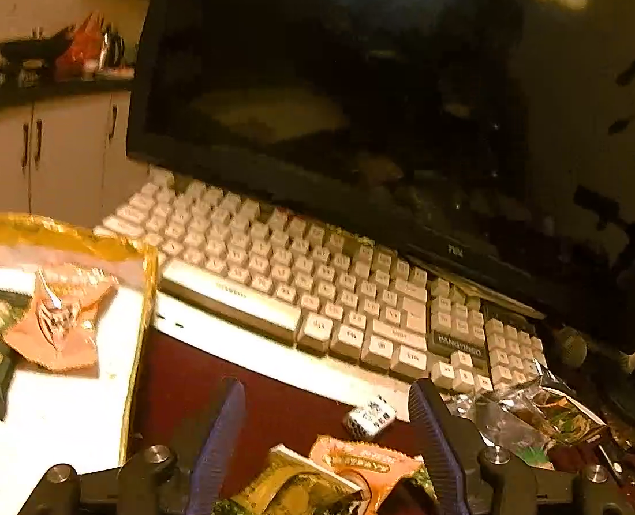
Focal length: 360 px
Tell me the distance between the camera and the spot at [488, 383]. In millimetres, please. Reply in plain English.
Maybe 246 mm.
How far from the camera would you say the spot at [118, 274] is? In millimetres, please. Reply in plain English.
223 mm from the camera.
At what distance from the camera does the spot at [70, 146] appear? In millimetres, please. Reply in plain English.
928 mm from the camera.
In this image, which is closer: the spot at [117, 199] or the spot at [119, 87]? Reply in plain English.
The nearer one is the spot at [119, 87].
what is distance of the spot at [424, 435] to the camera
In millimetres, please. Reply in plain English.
Its depth is about 92 mm.
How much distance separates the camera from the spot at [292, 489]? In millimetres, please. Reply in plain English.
Close to 127 mm.
